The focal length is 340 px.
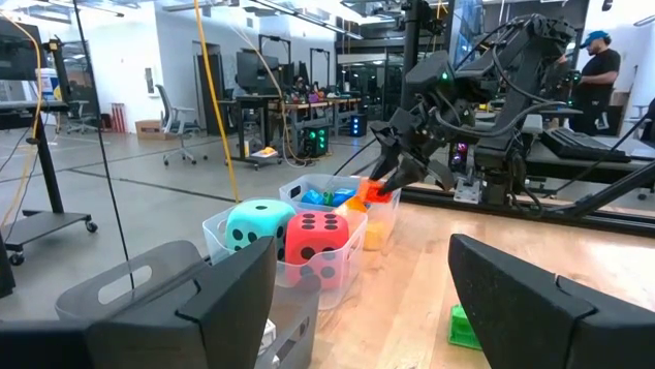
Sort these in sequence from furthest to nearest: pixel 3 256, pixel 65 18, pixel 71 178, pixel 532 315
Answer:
pixel 65 18, pixel 71 178, pixel 3 256, pixel 532 315

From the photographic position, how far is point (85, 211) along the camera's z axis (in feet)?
9.293

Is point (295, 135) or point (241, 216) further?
point (295, 135)

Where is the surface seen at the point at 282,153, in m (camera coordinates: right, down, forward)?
(-0.606, -0.417, 4.516)

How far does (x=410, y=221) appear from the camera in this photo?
658 millimetres

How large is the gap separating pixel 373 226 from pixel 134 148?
5537 mm

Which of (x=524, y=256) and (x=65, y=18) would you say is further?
(x=65, y=18)

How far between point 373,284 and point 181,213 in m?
2.650

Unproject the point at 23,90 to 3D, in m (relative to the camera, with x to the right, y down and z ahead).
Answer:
(-1.859, -0.574, 2.037)

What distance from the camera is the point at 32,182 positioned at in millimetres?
3399

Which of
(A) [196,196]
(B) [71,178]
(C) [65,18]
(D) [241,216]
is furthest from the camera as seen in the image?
(C) [65,18]

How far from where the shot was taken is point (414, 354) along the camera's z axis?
336mm

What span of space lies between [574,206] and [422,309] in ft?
1.468

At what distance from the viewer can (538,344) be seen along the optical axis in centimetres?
6.6

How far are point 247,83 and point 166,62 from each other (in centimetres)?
226.8

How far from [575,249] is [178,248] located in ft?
1.984

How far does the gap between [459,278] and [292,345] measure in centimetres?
22.3

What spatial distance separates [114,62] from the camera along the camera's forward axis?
18.548ft

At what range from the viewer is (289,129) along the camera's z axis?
178.48 inches

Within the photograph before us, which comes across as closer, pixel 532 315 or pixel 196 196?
pixel 532 315

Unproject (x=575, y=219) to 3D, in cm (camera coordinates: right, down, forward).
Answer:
(47.5, 6.7, 63.1)

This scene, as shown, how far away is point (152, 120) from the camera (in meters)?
5.700

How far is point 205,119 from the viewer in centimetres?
576.2
